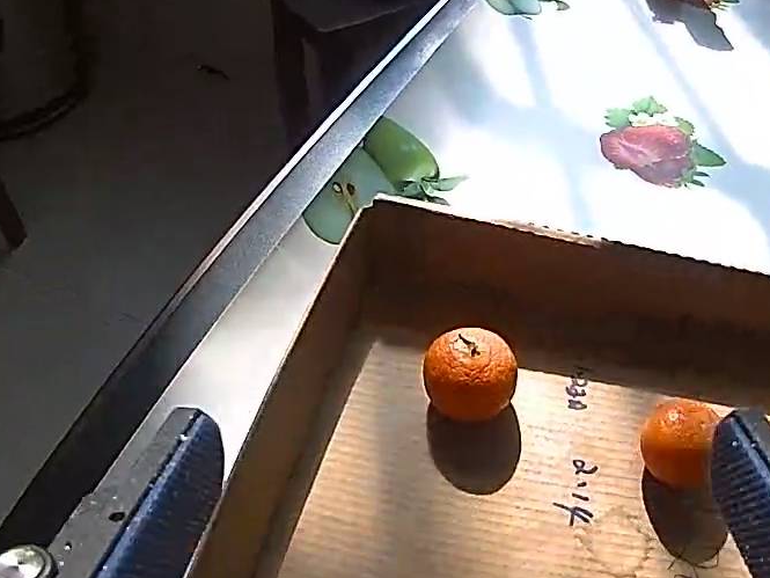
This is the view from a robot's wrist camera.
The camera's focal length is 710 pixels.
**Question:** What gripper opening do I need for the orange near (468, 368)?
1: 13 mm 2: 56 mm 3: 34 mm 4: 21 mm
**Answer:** 3

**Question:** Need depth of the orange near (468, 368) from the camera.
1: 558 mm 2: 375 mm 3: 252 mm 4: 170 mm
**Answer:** 3

